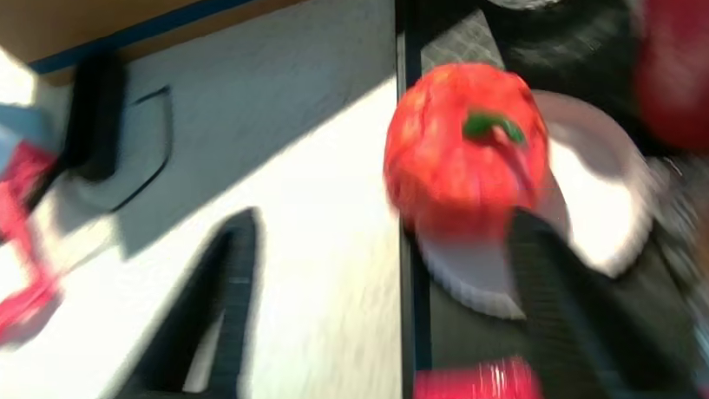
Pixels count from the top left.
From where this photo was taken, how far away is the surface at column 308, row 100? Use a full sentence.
In this image, the depth of the surface at column 308, row 100 is roughly 373 mm.
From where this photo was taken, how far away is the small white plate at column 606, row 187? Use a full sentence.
In this image, the depth of the small white plate at column 606, row 187 is roughly 270 mm.
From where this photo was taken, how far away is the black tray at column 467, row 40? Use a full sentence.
In this image, the depth of the black tray at column 467, row 40 is roughly 335 mm.
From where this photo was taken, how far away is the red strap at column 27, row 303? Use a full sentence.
In this image, the depth of the red strap at column 27, row 303 is roughly 363 mm.
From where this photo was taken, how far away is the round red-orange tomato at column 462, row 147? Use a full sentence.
In this image, the depth of the round red-orange tomato at column 462, row 147 is roughly 259 mm.
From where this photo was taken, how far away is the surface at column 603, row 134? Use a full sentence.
In this image, the depth of the surface at column 603, row 134 is roughly 279 mm.
